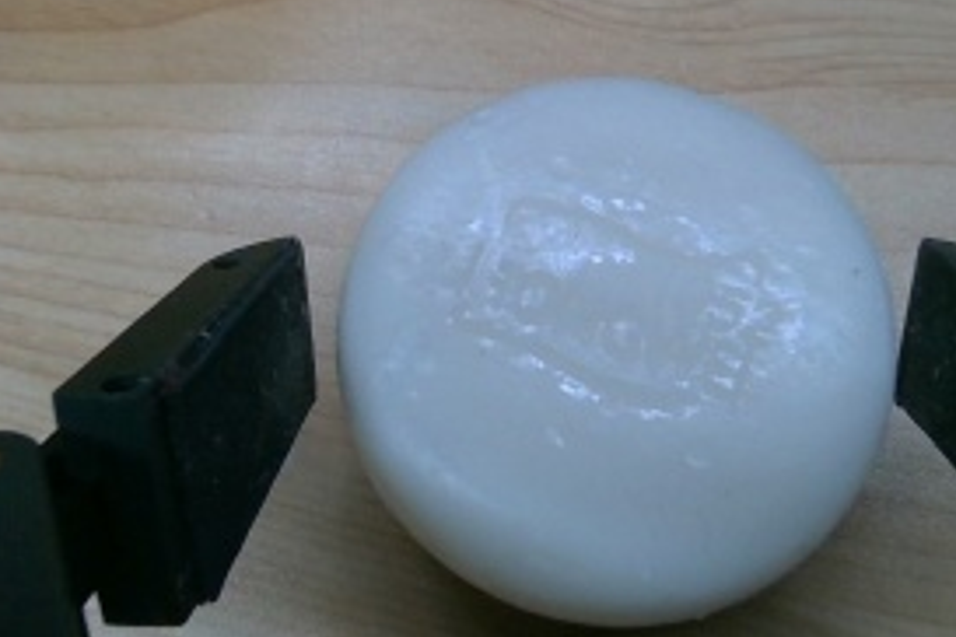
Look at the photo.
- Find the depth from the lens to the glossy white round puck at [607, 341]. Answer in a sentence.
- It's about 82 millimeters away.
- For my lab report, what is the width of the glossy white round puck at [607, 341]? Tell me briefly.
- roughly 61 millimeters
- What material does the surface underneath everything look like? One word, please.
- Wood
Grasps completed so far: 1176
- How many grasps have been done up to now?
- So far, 1176 grasps have been completed.
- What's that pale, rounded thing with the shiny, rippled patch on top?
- It's a smooth, white, round puck-like object that looks like a bar of soap.
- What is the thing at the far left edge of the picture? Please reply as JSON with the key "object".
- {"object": "black gripper finger"}
